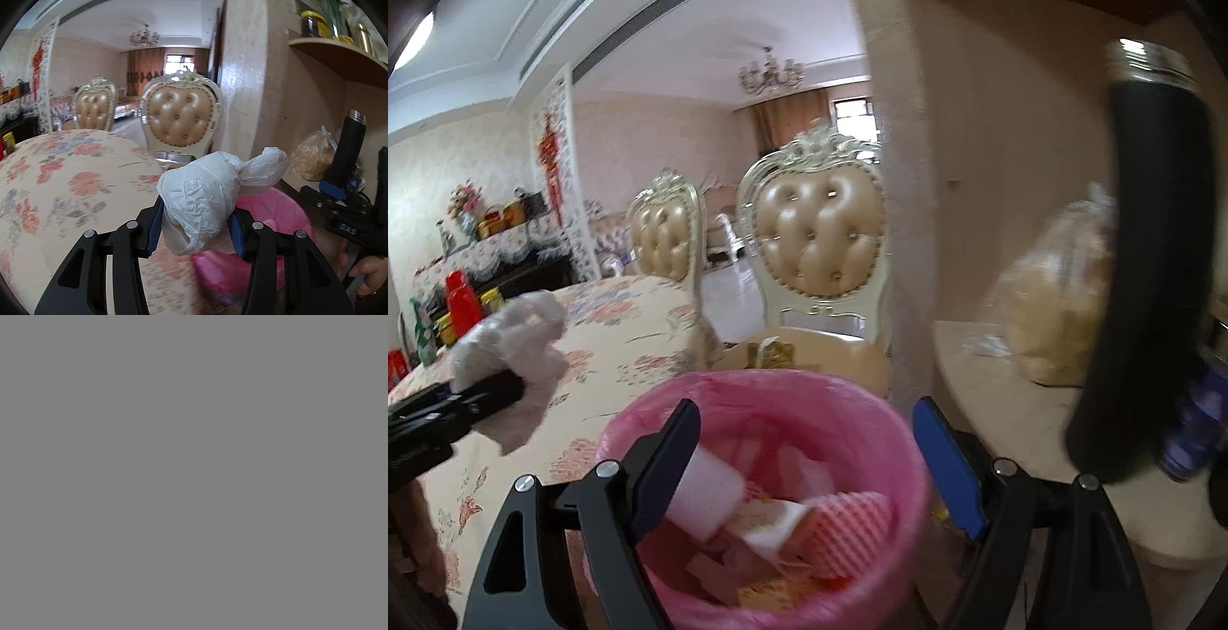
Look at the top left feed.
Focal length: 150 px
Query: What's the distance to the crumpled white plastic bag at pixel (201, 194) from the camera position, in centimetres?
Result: Approximately 8.8 cm.
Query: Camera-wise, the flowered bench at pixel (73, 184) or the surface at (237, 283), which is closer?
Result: The surface at (237, 283).
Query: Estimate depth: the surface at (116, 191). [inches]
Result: Approximately 10.8 in.
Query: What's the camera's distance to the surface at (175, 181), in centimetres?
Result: Approximately 10.0 cm.
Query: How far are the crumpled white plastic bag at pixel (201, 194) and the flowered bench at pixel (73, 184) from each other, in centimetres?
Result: Approximately 34.8 cm.
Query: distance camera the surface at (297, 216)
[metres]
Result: Approximately 0.238 m.
